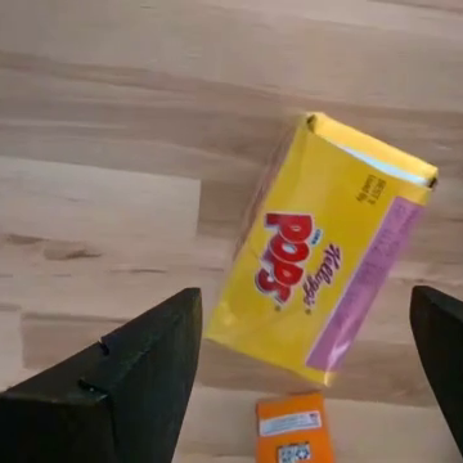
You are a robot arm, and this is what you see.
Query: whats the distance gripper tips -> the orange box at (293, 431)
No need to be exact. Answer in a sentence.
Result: From the end effector fingertips to the orange box at (293, 431) it is 16 centimeters.
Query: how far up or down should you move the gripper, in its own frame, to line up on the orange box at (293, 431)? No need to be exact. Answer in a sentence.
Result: The up/down offset of the orange box at (293, 431) from the tool axis, in gripper coordinates, is 14 centimeters down.
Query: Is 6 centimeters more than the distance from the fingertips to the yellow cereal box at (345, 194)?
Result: yes
